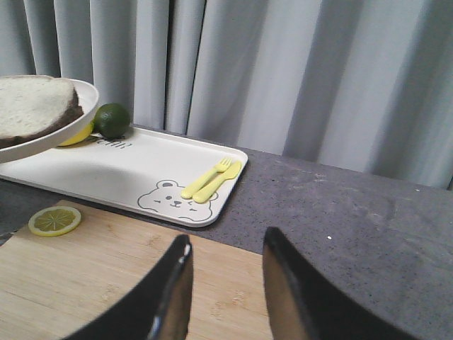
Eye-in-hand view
1. Cropping away the half of the image without the part of the shallow round white plate near 87,92, which half would be kept, left or right?
left
2. Shifting the gripper to the camera's left: is that moving closer to the bread near 38,104?
yes
